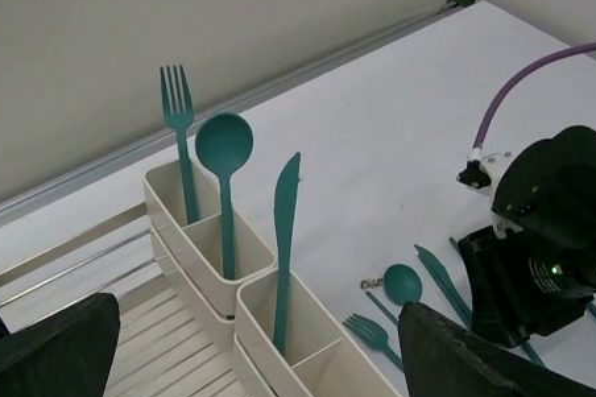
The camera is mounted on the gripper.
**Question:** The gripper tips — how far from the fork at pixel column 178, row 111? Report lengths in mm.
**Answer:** approximately 286 millimeters

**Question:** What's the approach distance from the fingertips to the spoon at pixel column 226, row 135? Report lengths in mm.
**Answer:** approximately 212 millimeters

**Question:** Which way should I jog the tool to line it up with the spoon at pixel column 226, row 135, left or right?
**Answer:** left

